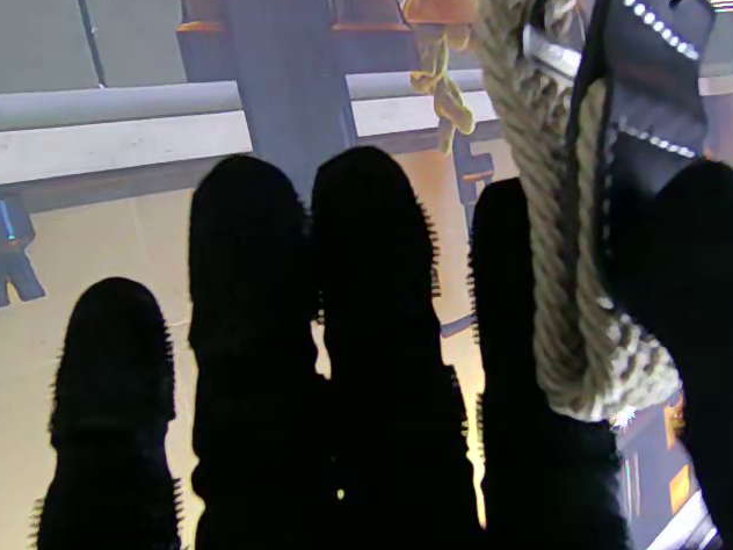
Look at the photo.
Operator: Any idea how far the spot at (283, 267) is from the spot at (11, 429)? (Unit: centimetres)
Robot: 29.6 cm
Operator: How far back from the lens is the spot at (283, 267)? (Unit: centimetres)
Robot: 10.1 cm
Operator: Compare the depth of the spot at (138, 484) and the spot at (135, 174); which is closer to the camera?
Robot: the spot at (138, 484)
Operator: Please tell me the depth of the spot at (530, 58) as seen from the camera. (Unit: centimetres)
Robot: 10.4 cm
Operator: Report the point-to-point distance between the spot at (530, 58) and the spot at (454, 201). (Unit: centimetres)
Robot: 43.3 cm
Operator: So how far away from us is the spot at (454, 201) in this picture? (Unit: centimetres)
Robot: 53.4 cm
